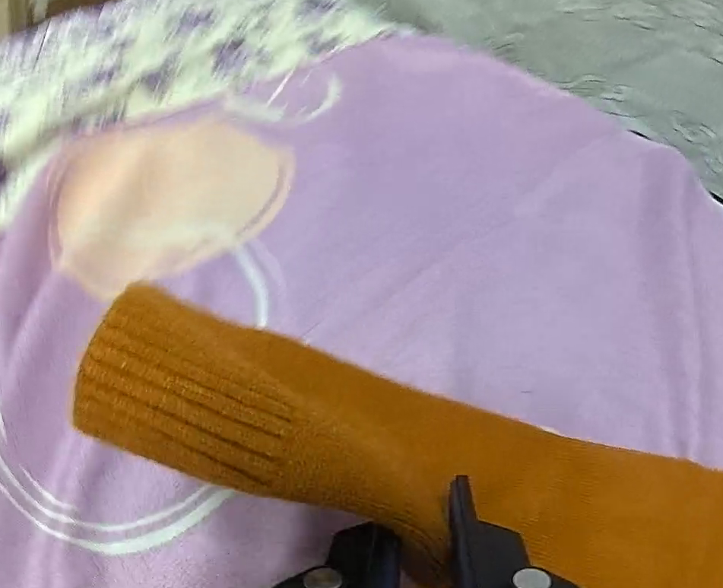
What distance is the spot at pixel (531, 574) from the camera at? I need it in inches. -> 2.6 inches.
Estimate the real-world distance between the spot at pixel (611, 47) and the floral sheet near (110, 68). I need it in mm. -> 494 millimeters.
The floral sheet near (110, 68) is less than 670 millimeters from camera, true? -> Yes.
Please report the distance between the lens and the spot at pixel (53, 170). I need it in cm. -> 23.8 centimeters.
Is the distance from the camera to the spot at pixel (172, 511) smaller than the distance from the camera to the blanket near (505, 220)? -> Yes.
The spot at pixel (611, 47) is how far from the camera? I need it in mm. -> 397 millimeters.
